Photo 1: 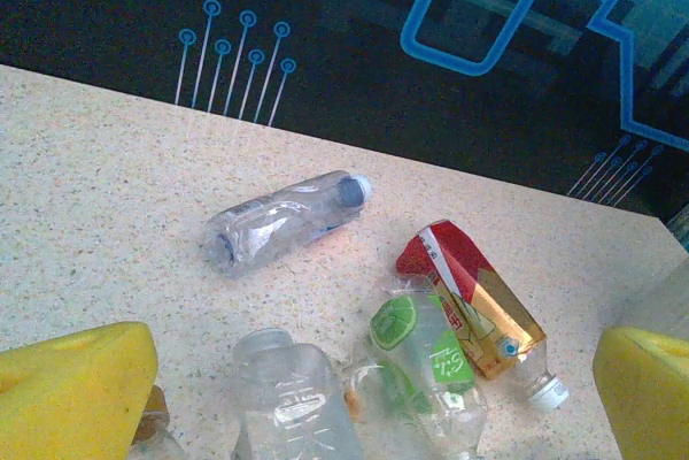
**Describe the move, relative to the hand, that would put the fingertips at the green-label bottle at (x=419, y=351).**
right 3.4 cm / down 18.6 cm / forward 16.9 cm

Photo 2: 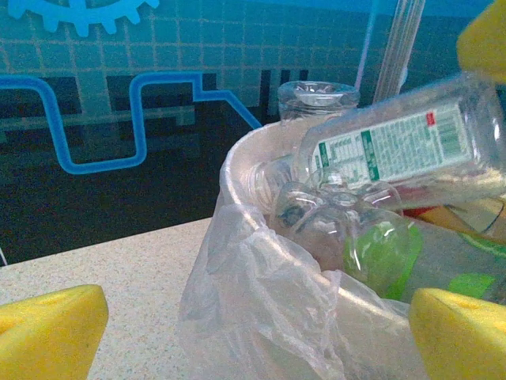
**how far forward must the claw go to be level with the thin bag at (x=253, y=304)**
1.5 cm

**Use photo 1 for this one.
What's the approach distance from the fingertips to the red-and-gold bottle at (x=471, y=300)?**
23.3 cm

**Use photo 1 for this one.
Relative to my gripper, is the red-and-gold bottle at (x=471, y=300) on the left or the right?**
right

